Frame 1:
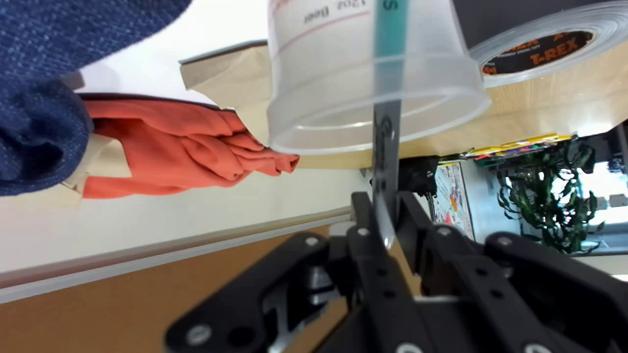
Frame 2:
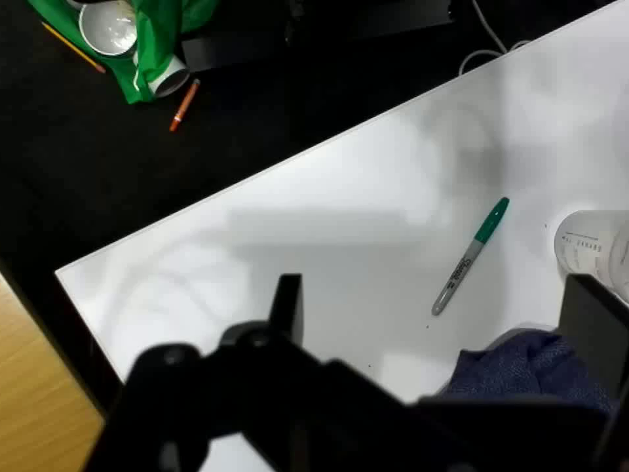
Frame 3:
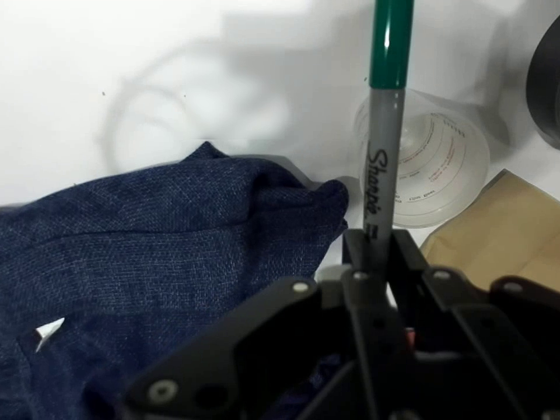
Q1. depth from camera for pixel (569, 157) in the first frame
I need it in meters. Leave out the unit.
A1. 4.799

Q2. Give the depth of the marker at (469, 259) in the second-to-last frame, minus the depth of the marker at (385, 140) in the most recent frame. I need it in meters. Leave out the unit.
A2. 0.318

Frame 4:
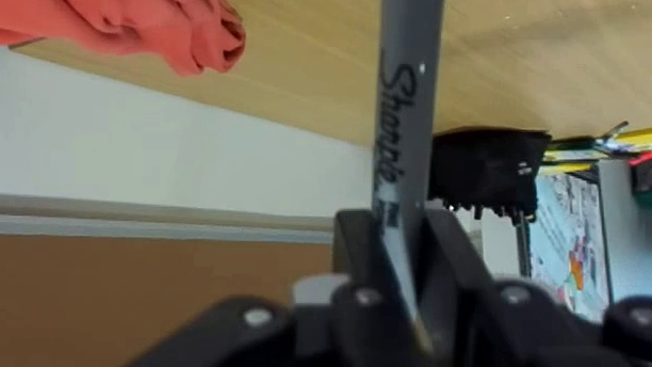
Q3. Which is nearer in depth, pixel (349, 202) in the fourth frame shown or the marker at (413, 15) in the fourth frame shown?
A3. marker at (413, 15) in the fourth frame shown

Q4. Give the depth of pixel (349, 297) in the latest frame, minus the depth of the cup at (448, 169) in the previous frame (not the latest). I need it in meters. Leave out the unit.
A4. -0.209

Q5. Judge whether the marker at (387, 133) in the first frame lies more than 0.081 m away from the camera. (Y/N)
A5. Y

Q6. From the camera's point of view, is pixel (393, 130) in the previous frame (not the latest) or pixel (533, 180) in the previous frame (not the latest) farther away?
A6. pixel (533, 180) in the previous frame (not the latest)

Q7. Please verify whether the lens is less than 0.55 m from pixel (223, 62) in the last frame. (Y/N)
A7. N

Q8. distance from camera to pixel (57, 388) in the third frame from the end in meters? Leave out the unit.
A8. 0.456

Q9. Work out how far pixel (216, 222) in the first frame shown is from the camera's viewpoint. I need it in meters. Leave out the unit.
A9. 0.862

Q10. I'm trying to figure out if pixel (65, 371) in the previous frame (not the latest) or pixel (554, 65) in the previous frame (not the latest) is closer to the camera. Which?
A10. pixel (554, 65) in the previous frame (not the latest)

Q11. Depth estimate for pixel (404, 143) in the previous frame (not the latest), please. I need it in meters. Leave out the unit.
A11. 0.379

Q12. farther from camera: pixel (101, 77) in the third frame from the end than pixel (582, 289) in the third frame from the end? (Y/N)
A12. Y

